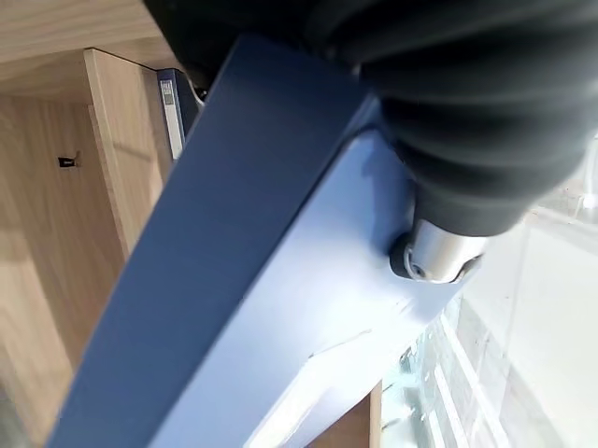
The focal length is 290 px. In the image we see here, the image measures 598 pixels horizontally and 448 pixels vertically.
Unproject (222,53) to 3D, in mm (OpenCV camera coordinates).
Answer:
(-21, -46, 73)

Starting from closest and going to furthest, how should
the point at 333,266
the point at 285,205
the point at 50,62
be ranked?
the point at 285,205, the point at 333,266, the point at 50,62

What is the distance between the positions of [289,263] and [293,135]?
31 mm

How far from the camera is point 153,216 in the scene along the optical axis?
0.083 m

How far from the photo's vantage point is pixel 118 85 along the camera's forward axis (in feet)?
1.425

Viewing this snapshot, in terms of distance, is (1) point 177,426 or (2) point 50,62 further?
(2) point 50,62

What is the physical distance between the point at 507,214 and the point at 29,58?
0.597 m

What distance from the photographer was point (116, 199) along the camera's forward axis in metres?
0.440

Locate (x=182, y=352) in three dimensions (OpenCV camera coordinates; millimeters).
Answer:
(-34, 31, 82)

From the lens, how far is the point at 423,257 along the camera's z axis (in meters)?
0.094

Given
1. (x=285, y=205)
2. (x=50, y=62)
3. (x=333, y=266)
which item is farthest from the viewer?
(x=50, y=62)

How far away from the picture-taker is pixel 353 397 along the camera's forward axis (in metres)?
0.219

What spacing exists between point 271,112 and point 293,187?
0.018 metres

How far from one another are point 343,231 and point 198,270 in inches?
1.60

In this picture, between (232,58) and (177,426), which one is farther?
(177,426)

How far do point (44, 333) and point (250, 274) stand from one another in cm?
88.8

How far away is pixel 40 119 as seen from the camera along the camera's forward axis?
670mm

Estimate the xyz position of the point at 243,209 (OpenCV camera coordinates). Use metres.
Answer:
(-0.015, -0.007, 0.072)

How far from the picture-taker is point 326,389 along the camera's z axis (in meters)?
0.166

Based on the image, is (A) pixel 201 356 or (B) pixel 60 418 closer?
(A) pixel 201 356

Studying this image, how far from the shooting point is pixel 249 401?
0.112m

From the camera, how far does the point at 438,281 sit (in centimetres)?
9.9
